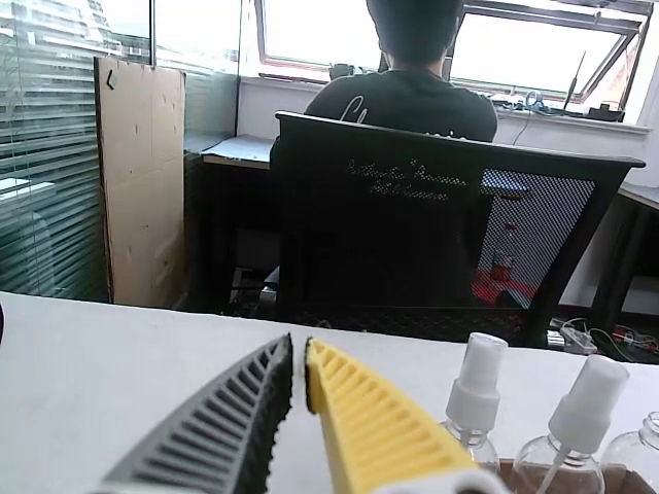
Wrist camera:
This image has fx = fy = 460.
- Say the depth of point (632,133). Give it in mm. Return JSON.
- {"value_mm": 2057}
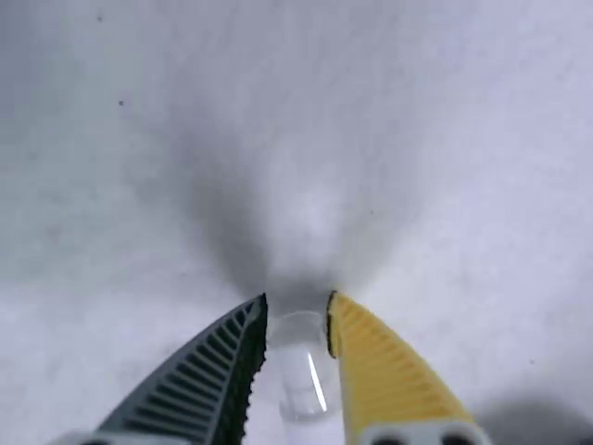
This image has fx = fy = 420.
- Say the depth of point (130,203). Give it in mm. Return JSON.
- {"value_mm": 115}
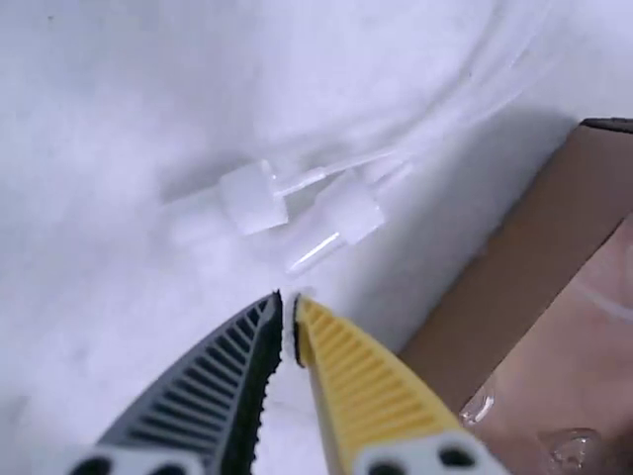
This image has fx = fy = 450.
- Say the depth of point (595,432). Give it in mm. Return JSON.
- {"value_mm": 217}
